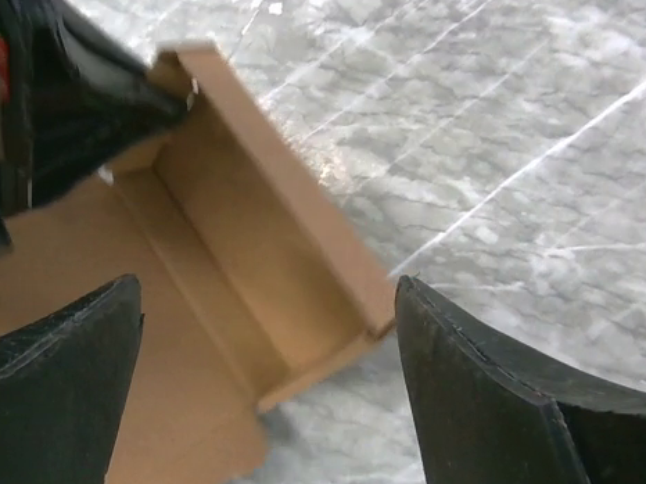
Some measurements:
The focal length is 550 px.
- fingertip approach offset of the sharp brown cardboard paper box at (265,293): 5.3 cm
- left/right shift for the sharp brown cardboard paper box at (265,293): Left: 0.4 cm
